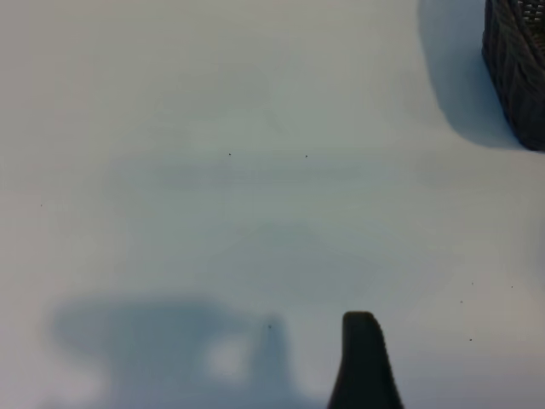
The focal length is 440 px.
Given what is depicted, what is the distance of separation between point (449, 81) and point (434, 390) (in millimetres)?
270

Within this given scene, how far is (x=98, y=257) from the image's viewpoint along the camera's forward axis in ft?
1.037

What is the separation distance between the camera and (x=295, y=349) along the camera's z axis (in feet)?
0.942

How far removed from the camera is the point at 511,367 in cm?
28.5

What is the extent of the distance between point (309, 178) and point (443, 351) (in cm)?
15.5

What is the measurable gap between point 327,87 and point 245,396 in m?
0.266

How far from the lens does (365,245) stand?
32.5 cm

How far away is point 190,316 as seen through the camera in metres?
0.296

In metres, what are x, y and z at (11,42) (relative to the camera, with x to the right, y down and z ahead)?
(-0.253, -0.144, 0.422)

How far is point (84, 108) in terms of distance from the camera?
38.4cm

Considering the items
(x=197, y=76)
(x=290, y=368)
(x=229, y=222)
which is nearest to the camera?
(x=290, y=368)

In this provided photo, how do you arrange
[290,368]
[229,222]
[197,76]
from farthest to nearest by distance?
[197,76], [229,222], [290,368]

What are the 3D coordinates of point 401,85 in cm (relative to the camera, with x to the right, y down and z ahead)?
(11.4, -9.9, 40.6)

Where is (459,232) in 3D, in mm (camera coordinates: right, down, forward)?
(136, 29, 332)

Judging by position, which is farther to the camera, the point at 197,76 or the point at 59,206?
the point at 197,76

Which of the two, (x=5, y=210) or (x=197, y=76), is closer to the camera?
(x=5, y=210)

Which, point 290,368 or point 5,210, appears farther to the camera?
point 5,210

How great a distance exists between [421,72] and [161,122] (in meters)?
0.244

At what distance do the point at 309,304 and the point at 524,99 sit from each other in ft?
0.757

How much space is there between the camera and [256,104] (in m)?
0.391

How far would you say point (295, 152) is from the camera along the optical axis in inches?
14.41

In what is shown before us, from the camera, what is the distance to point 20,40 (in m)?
0.424

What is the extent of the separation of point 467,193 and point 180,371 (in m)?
0.249
